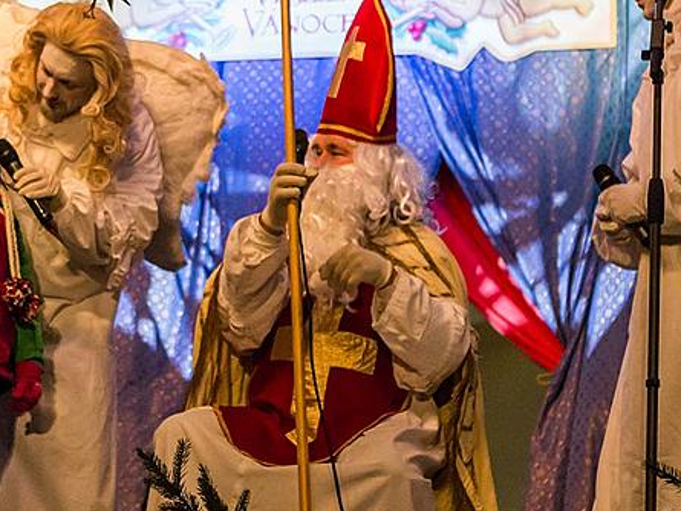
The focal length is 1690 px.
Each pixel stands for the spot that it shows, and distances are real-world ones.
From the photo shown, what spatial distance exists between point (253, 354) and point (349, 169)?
1.76ft

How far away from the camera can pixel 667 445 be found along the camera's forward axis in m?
3.62

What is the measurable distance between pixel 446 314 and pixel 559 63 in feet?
7.47

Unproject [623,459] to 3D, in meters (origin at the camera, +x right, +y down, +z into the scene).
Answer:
(0.60, 0.44, 3.62)

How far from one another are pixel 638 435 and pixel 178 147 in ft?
5.13

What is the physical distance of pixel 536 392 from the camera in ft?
24.2

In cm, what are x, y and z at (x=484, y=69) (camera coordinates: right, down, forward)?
(52, -68, 613)

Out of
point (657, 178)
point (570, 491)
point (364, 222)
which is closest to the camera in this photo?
point (657, 178)

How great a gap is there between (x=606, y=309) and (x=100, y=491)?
7.69ft

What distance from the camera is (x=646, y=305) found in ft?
12.3

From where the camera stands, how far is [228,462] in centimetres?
387

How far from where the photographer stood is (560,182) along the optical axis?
5.97 m

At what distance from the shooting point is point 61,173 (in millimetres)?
4204

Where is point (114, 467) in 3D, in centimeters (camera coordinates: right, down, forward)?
(-56, 53, 418)

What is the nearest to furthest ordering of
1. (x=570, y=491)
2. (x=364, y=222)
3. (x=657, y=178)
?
(x=657, y=178), (x=364, y=222), (x=570, y=491)

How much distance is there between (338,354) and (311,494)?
42 cm

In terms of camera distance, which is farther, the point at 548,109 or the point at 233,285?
the point at 548,109

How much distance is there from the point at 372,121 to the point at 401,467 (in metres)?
0.99

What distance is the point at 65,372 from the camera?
4135 millimetres

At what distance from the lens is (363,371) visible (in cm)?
409

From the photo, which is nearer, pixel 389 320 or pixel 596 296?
pixel 389 320

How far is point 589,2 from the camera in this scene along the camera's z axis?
240 inches

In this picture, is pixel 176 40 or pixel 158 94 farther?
pixel 176 40
